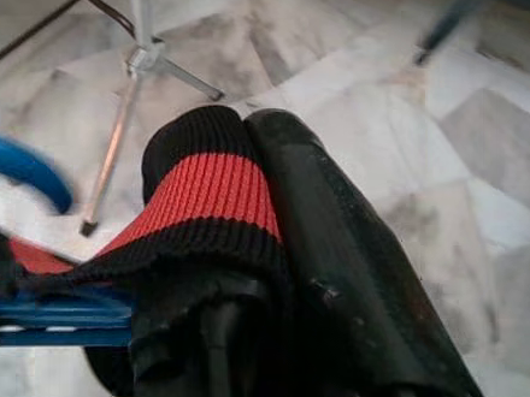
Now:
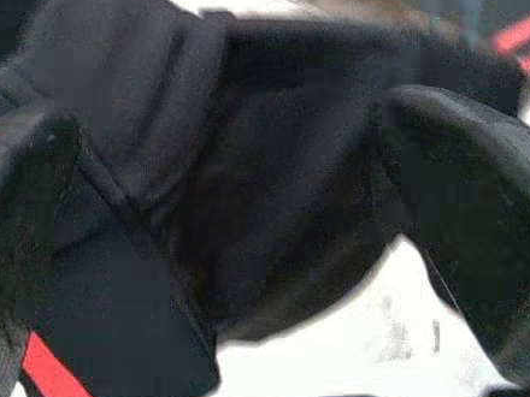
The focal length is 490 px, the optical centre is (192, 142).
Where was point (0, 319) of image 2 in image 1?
on the gripper
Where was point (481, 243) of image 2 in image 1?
on the gripper
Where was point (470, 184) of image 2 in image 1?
on the gripper
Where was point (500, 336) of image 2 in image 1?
on the gripper
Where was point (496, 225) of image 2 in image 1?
on the gripper
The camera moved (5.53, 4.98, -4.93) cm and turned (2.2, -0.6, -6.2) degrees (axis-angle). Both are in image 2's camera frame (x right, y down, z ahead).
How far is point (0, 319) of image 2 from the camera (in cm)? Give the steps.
Match in image 1: it moves with the camera, so can't triangulate
Depth by eye: about 6.7 cm
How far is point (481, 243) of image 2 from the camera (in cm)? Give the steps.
Match in image 1: it moves with the camera, so can't triangulate
Depth by eye: about 7.4 cm
